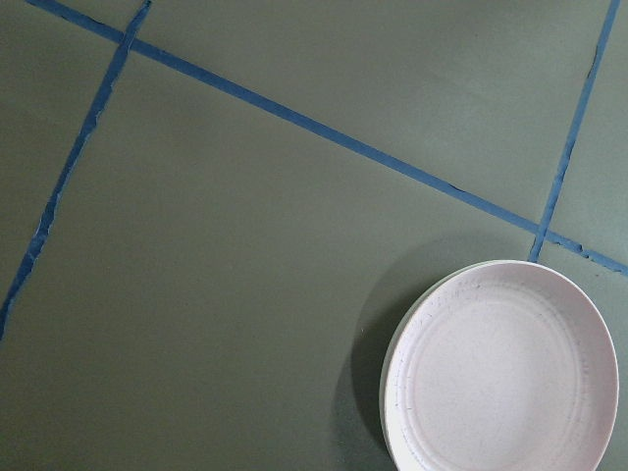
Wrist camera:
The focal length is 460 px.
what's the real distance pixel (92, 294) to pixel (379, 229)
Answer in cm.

24.0

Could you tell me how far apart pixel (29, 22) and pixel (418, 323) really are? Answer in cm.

39.0

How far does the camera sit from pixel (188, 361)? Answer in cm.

36.7

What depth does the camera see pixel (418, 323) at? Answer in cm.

39.1

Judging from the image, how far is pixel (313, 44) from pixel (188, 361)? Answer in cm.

28.5

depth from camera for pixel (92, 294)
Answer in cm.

35.2

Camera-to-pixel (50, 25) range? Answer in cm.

34.9

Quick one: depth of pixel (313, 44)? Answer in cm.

39.3

